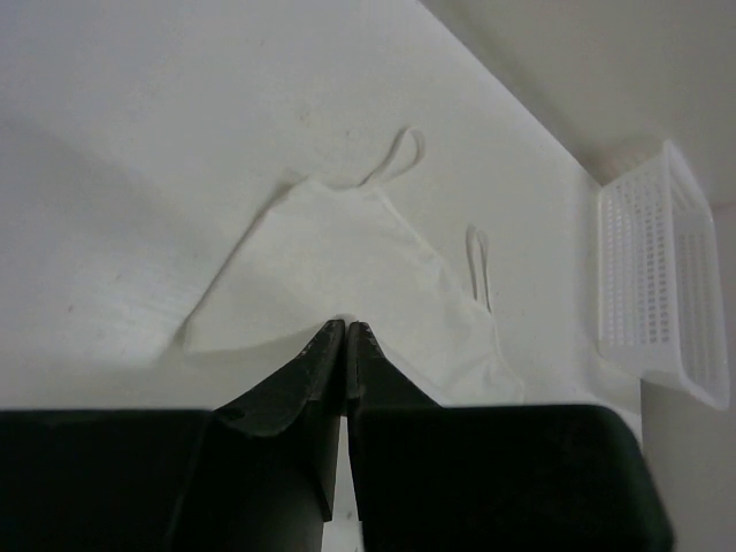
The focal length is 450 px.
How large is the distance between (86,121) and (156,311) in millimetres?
111

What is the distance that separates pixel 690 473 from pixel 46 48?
89.4 cm

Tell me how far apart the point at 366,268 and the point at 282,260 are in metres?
0.077

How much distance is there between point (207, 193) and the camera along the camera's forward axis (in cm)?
28.4

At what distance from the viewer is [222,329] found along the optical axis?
0.279m

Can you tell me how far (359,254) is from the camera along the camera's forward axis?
1.179 ft

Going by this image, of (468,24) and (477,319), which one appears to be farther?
(468,24)

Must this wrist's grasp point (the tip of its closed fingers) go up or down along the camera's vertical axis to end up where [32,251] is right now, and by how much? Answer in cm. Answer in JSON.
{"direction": "up", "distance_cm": 3.2}

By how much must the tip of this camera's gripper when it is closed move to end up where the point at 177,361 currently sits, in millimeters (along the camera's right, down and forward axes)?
(-101, 29, 109)

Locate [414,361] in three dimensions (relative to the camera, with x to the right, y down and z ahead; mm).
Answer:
(47, 67, 383)

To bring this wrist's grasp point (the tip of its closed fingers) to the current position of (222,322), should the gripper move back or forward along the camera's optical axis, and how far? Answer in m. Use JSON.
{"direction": "forward", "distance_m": 0.130}

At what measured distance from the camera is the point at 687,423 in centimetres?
69.3

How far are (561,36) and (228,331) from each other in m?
0.493

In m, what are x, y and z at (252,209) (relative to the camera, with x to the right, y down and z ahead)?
(-0.072, -0.049, 0.303)

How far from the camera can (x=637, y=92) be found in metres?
0.561

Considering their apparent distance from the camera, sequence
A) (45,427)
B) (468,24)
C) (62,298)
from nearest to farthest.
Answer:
(45,427)
(62,298)
(468,24)

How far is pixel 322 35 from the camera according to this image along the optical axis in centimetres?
36.5

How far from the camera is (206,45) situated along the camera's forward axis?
0.297 m

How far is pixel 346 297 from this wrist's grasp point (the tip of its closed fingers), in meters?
0.195

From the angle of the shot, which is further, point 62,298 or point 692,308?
point 692,308

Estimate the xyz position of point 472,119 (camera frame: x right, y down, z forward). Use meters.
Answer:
(0.124, -0.180, 0.491)

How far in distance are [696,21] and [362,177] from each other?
0.405m

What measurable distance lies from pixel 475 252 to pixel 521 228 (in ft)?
0.336

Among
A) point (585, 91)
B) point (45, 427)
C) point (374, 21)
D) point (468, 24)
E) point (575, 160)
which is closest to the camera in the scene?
point (45, 427)

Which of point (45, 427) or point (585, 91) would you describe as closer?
point (45, 427)

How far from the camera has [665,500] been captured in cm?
67.8

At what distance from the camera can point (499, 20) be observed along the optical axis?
0.497 m
